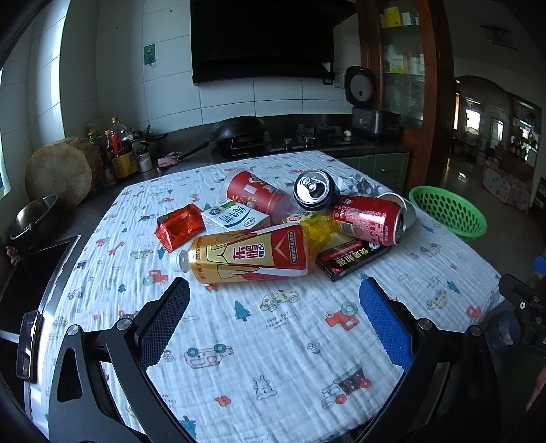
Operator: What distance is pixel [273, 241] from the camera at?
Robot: I'd estimate 241 millimetres.
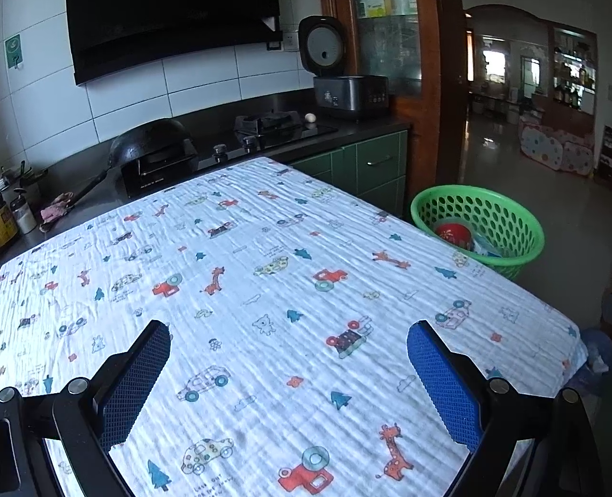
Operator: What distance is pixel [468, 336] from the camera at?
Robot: I'd estimate 263 millimetres.
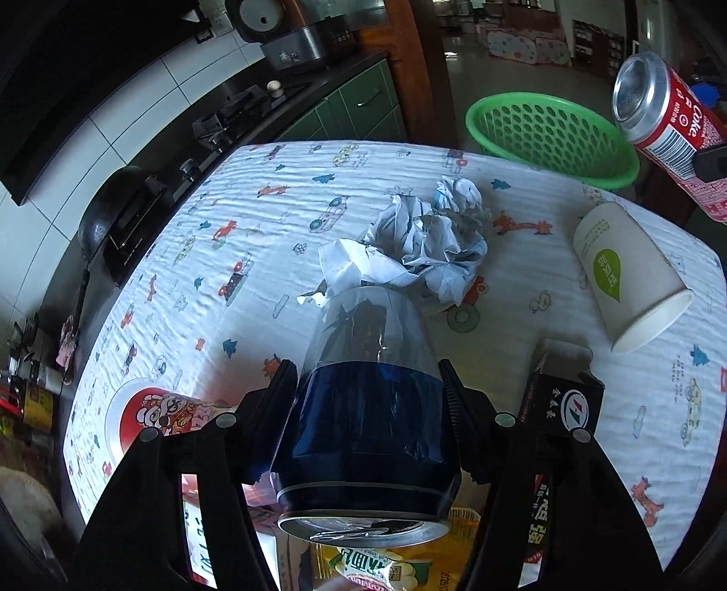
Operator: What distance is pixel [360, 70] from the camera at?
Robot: I'd estimate 704 millimetres.
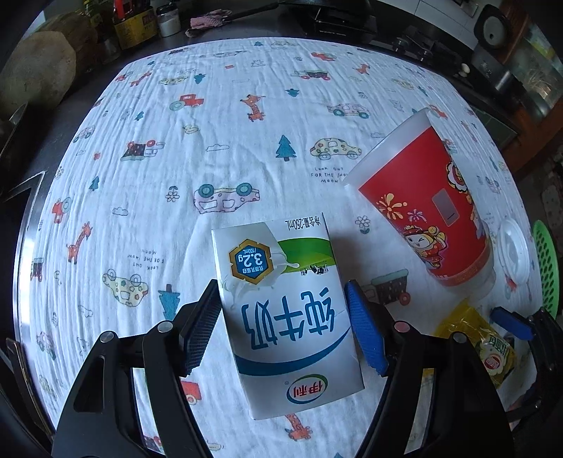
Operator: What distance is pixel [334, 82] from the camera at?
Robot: I'd estimate 246 millimetres.
